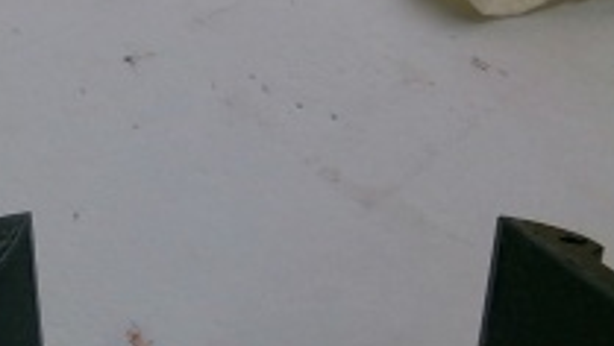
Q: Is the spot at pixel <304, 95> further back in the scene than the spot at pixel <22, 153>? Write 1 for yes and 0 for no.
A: 1
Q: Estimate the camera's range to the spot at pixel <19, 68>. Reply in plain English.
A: 10.0 inches.
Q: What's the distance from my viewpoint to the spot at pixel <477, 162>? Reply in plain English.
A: Maybe 9.5 inches.
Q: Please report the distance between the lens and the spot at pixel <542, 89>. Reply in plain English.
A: That's 11.0 inches.
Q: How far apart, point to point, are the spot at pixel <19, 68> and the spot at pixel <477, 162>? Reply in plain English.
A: Roughly 7.3 inches in a straight line.
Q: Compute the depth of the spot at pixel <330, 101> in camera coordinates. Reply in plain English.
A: It's 10.2 inches away.
